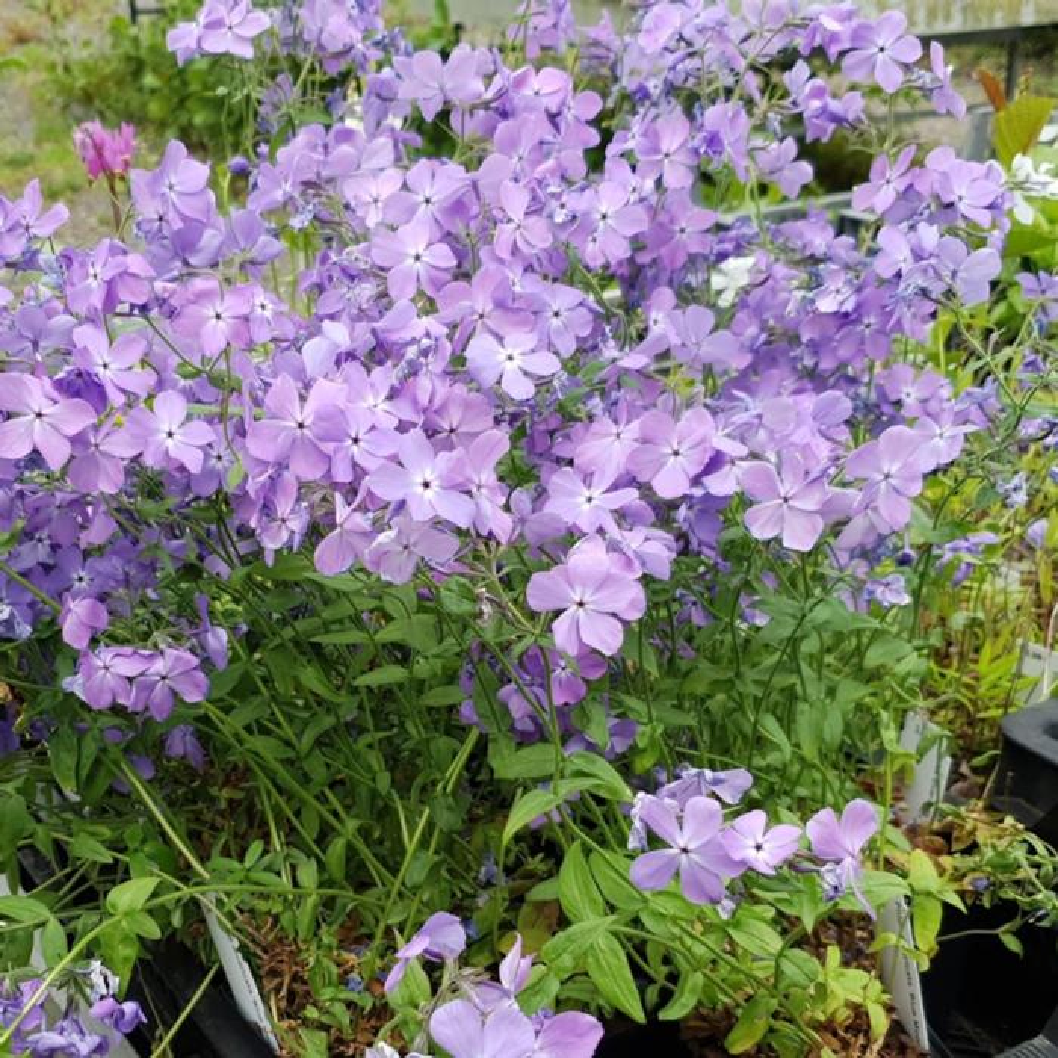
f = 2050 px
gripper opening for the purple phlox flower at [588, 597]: 28 millimetres.
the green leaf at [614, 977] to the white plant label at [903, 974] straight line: 134 millimetres.
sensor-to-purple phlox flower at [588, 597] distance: 496 millimetres.
